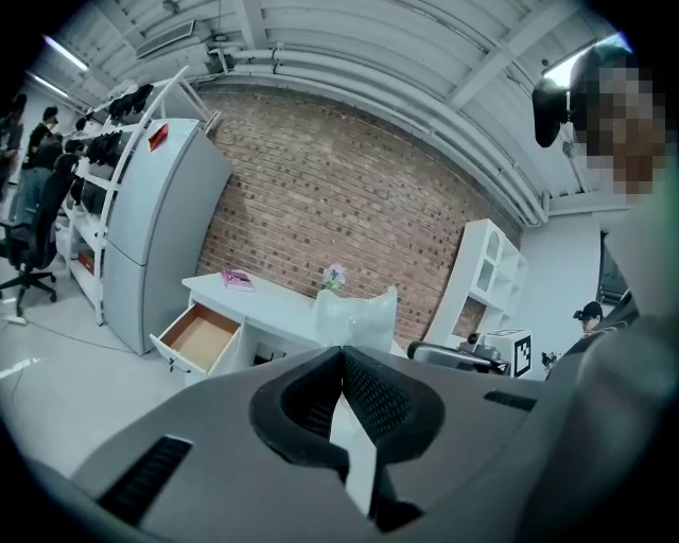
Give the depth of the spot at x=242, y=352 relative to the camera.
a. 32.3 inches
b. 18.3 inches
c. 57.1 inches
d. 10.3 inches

a

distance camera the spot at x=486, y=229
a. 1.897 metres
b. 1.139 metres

b

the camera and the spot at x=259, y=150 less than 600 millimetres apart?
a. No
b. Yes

a

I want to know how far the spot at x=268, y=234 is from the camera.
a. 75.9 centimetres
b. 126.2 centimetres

b

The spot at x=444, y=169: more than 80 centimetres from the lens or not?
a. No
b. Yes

b

